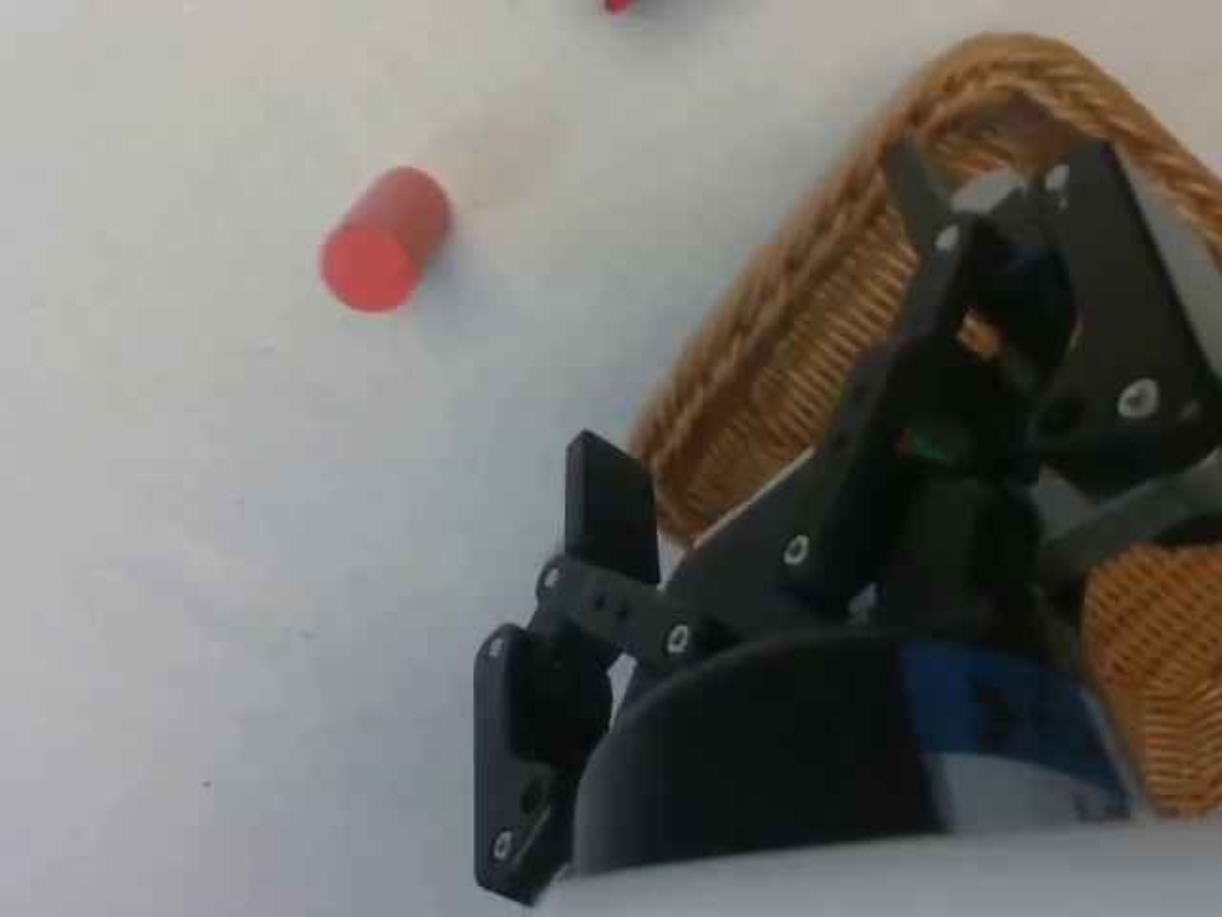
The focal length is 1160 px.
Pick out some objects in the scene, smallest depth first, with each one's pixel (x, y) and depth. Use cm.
1. small red object: [380, 251]; 35.2 cm
2. brown wicker basket: [758, 383]; 41.6 cm

